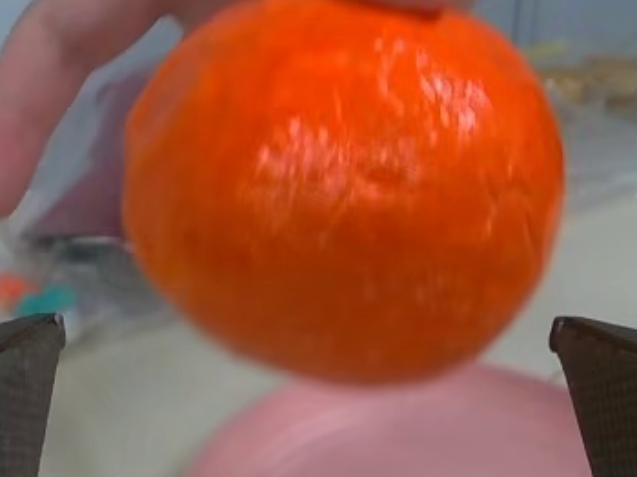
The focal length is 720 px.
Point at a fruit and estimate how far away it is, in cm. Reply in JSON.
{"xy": [344, 168], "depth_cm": 9.0}
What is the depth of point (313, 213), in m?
0.090
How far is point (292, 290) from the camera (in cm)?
9.4
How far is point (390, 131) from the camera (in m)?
0.091
